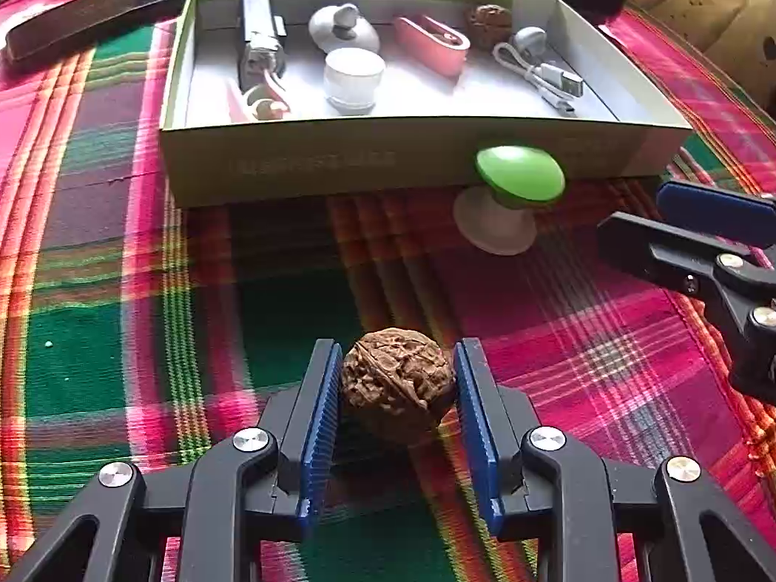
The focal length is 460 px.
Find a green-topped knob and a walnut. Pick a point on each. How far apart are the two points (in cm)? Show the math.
Green-topped knob: pixel (525, 179), depth: about 14.7 cm
Walnut: pixel (397, 376), depth: about 10.3 cm
Difference across the image: about 6.7 cm
Depth difference = 14.7 - 10.3 = 4.4 cm
Total distance = sqrt(difference across the image^2 + depth difference^2) = sqrt(6.7^2 + 4.4^2) = 8.0 cm
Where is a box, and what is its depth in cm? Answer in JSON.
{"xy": [426, 126], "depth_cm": 14.9}
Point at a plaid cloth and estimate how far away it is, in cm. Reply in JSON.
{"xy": [27, 319], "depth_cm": 11.3}
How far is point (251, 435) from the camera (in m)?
0.077
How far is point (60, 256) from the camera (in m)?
0.129
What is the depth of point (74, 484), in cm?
8.8
